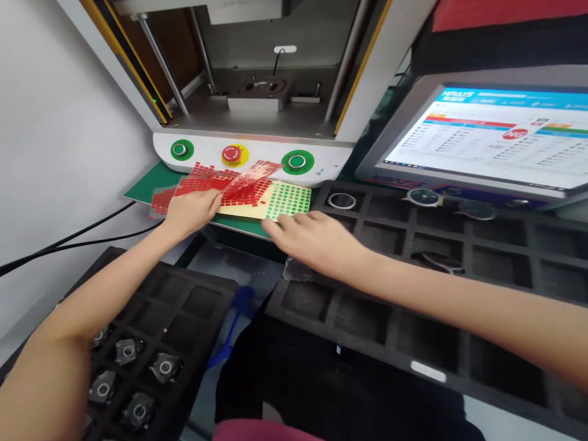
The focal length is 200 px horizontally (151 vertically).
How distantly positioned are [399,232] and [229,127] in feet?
1.329

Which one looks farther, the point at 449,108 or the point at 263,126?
the point at 263,126

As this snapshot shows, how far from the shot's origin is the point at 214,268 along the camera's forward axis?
3.137 feet

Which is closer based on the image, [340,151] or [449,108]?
[449,108]

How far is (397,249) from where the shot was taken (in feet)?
1.153

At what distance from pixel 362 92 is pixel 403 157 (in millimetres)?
145

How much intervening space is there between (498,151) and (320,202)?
0.221 meters

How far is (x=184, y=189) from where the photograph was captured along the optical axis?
373 millimetres

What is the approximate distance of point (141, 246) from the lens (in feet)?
0.789

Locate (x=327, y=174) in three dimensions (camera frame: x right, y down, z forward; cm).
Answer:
(5.4, -11.1, 39.2)

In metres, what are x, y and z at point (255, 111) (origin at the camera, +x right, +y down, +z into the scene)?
(-0.079, -0.293, 0.398)

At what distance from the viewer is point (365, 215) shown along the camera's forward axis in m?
0.365

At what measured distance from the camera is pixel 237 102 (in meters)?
0.387

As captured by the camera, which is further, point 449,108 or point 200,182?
point 200,182

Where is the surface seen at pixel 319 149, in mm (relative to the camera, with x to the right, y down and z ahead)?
(39, -167, 381)

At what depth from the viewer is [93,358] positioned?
262 mm

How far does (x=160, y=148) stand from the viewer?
383 mm

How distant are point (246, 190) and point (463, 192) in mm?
350

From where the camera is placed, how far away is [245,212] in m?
0.356

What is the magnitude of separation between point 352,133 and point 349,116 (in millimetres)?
35

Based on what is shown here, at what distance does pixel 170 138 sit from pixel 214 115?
119 millimetres
